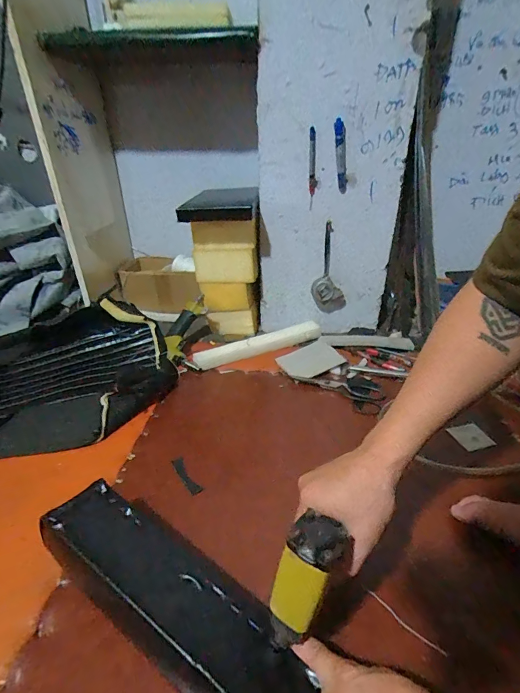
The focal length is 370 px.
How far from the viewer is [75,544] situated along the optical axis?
41.0 cm

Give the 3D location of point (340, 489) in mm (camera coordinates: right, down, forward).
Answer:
(79, 141, 359)

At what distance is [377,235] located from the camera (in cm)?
90.6

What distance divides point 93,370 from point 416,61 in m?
0.953

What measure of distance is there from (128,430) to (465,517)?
0.574 metres

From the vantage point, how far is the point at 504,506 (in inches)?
19.58

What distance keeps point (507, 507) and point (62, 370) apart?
34.36 inches

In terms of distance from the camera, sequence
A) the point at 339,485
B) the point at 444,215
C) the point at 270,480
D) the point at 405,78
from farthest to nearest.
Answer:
the point at 444,215 > the point at 405,78 > the point at 270,480 > the point at 339,485

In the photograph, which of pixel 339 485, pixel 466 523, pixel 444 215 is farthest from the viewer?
pixel 444 215

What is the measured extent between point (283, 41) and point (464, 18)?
52.1 cm

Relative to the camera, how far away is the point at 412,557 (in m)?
0.491

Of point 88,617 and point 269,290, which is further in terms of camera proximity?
point 269,290

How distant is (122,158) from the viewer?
99.7 cm

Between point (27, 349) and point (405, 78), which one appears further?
point (27, 349)

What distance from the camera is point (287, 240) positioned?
92.1 cm

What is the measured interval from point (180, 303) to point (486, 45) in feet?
3.417

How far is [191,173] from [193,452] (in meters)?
0.789

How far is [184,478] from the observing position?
2.000 ft

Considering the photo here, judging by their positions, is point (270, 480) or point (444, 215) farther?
point (444, 215)

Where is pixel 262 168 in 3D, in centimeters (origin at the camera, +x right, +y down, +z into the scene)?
(0.6, -41.9, 86.6)

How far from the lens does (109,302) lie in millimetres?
849

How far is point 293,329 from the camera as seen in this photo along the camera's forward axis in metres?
0.965

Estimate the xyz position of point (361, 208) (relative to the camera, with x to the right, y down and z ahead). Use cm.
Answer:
(24.5, -33.3, 88.2)
